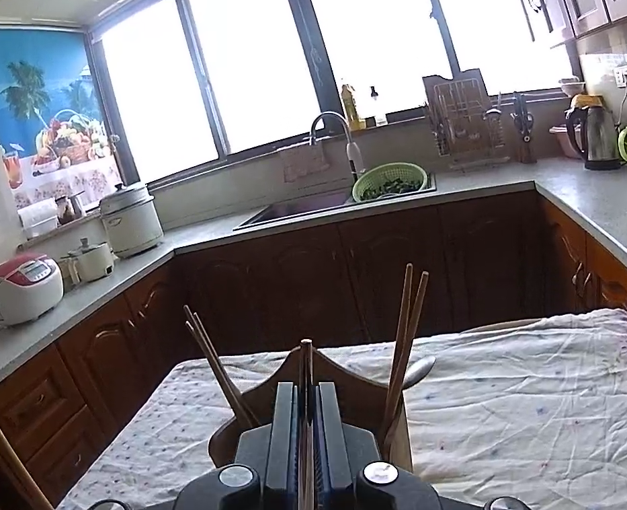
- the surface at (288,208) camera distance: 1.88 m
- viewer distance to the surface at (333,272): 1.53 m
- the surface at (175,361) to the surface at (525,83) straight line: 2.07 m
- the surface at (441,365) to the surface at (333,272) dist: 1.01 m
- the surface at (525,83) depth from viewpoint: 1.74 m
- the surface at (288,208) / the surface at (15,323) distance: 1.26 m
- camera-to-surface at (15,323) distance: 1.15 m
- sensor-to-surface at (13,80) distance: 1.60 m
